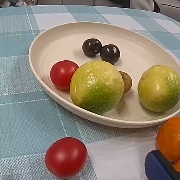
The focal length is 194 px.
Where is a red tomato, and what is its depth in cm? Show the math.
Pixel: (66, 157)
Edge pixels: (52, 143), (80, 171)
Size in the image = sqrt((80 - 52)**2 + (171 - 143)**2) = 40 px
Actual size ~ 2.8 cm
Distance from the camera = focal length * actual size / size in the image = 194 * 2.8 / 40 = 13.6 cm
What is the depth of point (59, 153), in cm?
12.7
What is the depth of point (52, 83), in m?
0.204
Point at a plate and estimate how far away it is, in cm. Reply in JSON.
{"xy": [38, 54], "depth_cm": 22.6}
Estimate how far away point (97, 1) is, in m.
0.922
